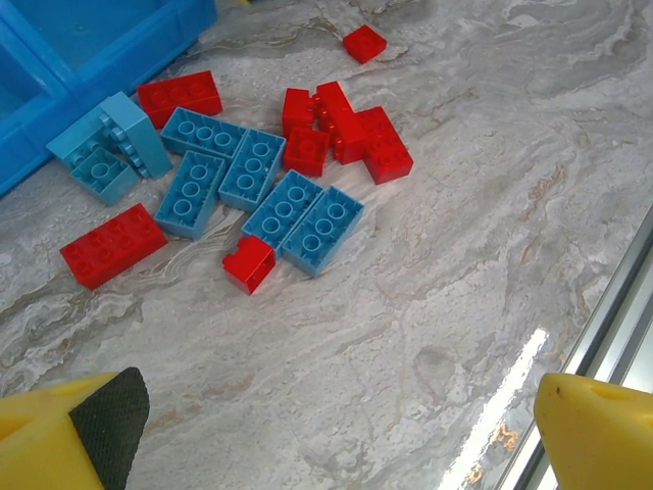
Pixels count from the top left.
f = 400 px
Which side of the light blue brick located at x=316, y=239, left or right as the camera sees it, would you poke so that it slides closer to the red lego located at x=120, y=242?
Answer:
Right
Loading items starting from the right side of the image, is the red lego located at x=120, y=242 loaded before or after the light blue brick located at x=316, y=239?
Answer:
After
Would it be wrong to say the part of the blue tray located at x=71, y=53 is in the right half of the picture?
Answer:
Yes
